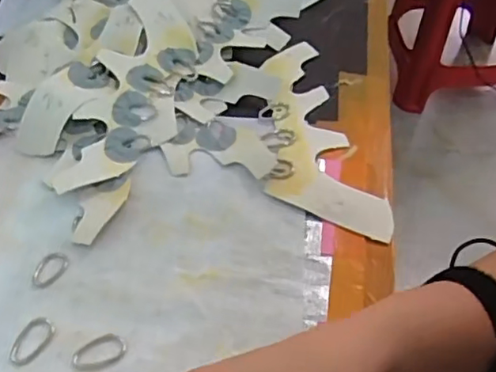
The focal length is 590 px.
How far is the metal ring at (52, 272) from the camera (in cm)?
40.8
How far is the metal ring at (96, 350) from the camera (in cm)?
37.3
